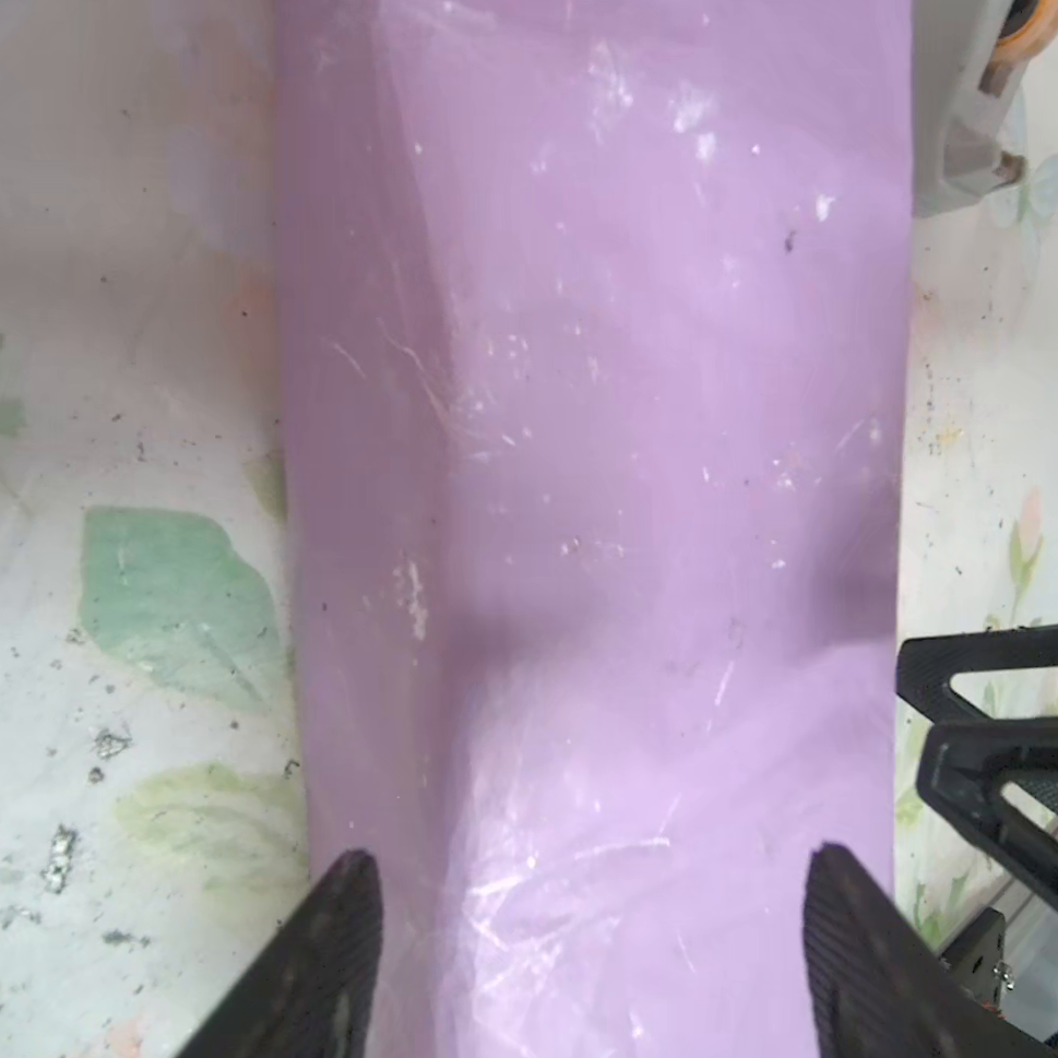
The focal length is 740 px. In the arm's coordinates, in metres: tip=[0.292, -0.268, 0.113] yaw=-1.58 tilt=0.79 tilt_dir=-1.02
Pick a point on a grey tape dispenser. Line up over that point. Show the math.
Grey tape dispenser: pixel (982, 38)
Going straight down, the gripper lands at: (479, 815)
Gap right in the picture ≈ 0.259 m
Gap up in the picture ≈ 0.197 m
Picture right, in the arm's axes = (cos(yaw), sin(yaw)) = (cos(-1.58), sin(-1.58)) = (-0.009, -1.000)
Picture up, in the arm's axes = (-sin(yaw), cos(yaw)) = (1.000, -0.009)
Move = gap right × picture right + gap up × picture up = 0.259 × (-0.009, -1.000) + 0.197 × (1.000, -0.009) = (0.195, -0.261) m
Goal = tip + move = (0.292, -0.268) + (0.195, -0.261) = (0.487, -0.529) m
Length of the move = √(0.195² + (-0.261)²) = 0.326 m
Already lined up (within 0.02 m)? 0.326 ≥ 0.02, so no
